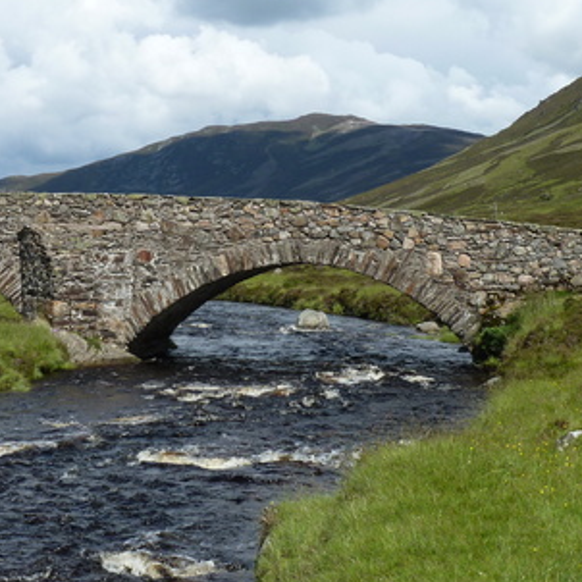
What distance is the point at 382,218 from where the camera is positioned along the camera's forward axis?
3012 centimetres

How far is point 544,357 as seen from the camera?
23.6 meters

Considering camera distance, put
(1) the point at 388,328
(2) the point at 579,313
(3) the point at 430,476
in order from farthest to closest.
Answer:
1. (1) the point at 388,328
2. (2) the point at 579,313
3. (3) the point at 430,476

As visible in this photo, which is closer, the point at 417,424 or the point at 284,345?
the point at 417,424

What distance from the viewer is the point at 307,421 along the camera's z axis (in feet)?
72.9

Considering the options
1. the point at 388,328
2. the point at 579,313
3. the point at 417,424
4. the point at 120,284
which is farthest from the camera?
the point at 388,328

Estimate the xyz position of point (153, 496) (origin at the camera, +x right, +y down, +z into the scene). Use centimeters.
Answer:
(-222, 330, 1557)

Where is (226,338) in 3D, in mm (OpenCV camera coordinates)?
(-2721, 1982, 40663)

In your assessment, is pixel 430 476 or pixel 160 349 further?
pixel 160 349

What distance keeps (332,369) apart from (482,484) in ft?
59.7

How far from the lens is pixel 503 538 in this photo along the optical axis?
34.2 ft

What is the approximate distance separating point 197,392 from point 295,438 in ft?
21.6

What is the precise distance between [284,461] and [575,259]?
15046mm

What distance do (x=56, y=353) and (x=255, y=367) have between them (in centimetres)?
643

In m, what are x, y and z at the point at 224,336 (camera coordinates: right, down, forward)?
(-2.85, 1.94, 41.43)

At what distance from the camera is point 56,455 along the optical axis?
722 inches

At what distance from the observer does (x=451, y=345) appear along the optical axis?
3846 centimetres

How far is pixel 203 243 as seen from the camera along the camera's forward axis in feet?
100

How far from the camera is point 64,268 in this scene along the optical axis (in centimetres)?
3077

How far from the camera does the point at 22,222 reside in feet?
101

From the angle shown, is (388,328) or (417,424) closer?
(417,424)

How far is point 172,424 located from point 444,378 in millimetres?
10028

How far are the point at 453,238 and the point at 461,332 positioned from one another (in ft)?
9.55
